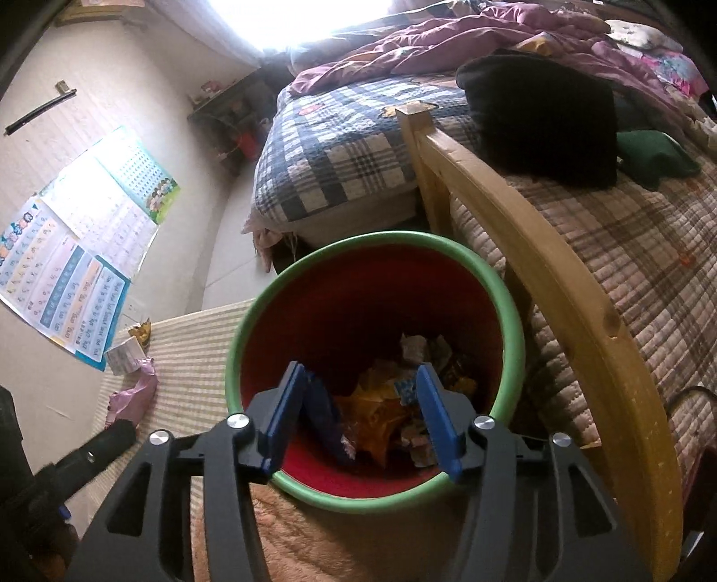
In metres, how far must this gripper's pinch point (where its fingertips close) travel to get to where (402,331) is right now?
0.257

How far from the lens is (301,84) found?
2.775 ft

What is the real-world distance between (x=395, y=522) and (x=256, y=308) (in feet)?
0.757

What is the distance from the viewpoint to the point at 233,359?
0.775 feet

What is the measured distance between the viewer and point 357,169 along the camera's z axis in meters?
0.372

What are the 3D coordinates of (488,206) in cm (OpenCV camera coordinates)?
(9.5, -7.0, 17.6)

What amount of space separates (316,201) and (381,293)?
0.170 metres

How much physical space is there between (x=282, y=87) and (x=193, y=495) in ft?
7.643

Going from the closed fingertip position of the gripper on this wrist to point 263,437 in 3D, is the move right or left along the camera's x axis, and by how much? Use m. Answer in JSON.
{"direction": "left", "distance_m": 0.030}

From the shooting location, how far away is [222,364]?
0.294 meters

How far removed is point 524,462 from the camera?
60 millimetres

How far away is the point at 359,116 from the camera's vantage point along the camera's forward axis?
418 millimetres

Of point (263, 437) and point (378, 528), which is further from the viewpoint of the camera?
point (378, 528)

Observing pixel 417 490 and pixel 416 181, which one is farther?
pixel 416 181

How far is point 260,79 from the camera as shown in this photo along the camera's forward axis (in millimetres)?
1612

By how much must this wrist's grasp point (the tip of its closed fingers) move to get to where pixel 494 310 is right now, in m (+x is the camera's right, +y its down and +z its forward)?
(0.099, -0.031, 0.058)

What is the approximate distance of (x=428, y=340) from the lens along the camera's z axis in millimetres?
373

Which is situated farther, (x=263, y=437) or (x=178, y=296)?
(x=178, y=296)

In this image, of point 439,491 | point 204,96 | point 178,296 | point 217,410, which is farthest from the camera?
point 204,96

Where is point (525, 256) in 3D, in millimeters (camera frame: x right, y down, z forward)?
(107, -30, 152)

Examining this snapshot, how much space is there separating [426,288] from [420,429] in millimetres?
190

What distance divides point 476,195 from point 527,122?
21.6 centimetres

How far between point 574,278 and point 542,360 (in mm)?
113

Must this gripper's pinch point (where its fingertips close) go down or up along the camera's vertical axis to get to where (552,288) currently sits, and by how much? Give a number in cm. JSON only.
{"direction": "up", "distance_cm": 4.5}

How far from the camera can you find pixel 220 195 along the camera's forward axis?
5.642 ft

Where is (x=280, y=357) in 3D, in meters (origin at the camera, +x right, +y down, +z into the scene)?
(-0.085, 0.060, 0.288)

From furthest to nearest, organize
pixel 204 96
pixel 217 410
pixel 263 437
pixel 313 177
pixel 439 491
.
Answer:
pixel 204 96
pixel 313 177
pixel 217 410
pixel 439 491
pixel 263 437
